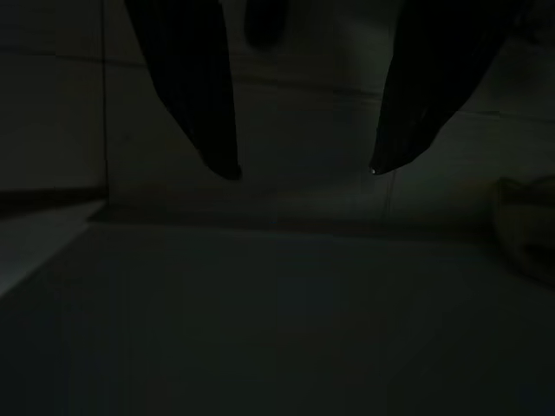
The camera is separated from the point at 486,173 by 32.6 in.
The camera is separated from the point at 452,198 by 32.6 in.
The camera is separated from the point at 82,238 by 22.1 in.
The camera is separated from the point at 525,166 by 33.1 in.
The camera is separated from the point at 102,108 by 24.8 in.
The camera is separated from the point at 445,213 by 32.9 in.
